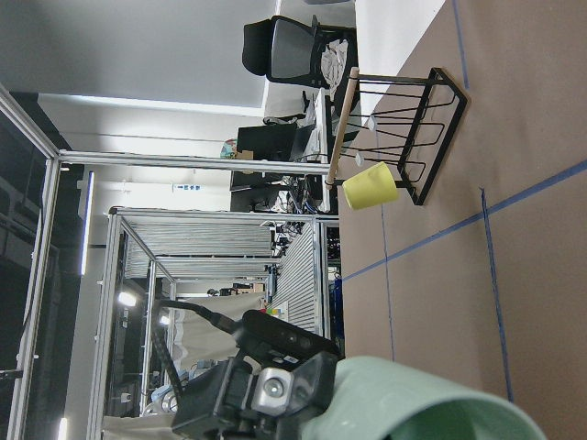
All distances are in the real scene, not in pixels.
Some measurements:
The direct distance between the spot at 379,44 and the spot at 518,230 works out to 103.1 cm.
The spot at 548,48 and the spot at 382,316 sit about 68.7 cm from each other.
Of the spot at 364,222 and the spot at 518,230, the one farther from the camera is the spot at 364,222.
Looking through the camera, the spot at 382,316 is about 102.3 cm away.
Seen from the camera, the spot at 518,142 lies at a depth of 55.4 cm.
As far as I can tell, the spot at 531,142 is 53.1 cm from the camera.
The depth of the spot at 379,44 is 139.6 cm.
